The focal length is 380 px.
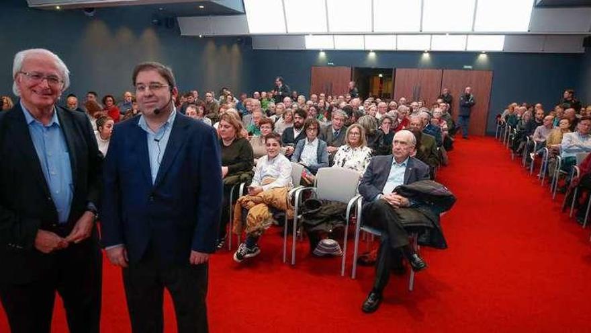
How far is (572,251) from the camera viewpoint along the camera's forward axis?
3.87 meters

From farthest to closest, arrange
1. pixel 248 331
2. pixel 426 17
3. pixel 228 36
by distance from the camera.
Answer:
1. pixel 228 36
2. pixel 426 17
3. pixel 248 331

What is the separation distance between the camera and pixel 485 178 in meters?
6.97

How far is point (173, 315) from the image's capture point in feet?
8.27

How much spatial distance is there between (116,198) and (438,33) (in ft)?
34.1

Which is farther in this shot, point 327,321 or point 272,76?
point 272,76

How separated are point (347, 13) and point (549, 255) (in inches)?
345

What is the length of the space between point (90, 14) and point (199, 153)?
353 inches

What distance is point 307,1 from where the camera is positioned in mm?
10859

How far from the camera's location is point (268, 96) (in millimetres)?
11961

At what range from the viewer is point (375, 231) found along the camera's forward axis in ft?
9.75

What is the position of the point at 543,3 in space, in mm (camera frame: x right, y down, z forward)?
(5720, -3762, 8797)

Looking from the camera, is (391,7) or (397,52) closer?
(391,7)

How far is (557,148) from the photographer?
6.04 m

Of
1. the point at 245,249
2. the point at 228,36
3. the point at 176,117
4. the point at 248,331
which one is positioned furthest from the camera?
the point at 228,36

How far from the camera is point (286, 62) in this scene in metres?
15.5

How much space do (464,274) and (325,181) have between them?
1.46 metres

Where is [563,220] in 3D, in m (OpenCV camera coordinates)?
(3.38, 0.68, 4.80)

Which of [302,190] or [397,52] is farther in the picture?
[397,52]

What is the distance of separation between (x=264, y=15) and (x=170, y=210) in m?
10.9

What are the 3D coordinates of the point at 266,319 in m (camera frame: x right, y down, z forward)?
(-0.19, 1.02, 2.55)

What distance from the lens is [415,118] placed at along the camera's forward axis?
5.20 metres

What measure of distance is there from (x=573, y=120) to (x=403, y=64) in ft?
24.8
